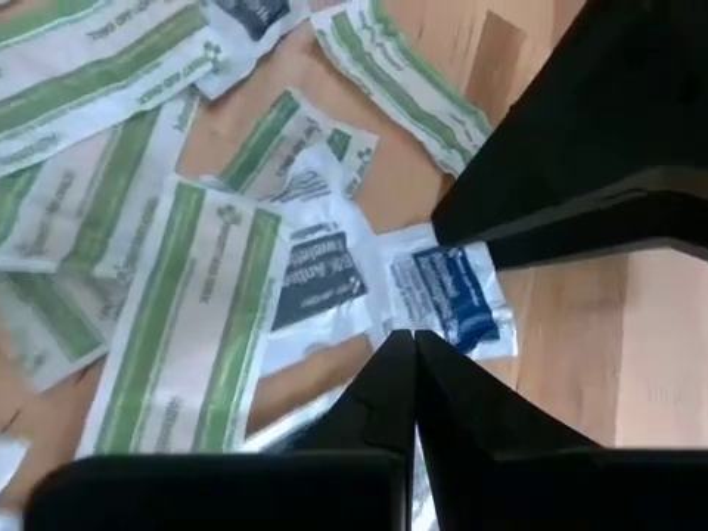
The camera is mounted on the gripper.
- real distance the spot at (213, 62) to the spot at (278, 235): 5.7 centimeters
- Distance (the spot at (105, 73), the spot at (488, 342)): 13.7 centimeters
- camera range to the spot at (488, 342): 15.3 centimeters
- distance camera to the spot at (568, 130): 10.7 centimeters
- camera-to-spot at (213, 62) distance: 14.4 centimeters
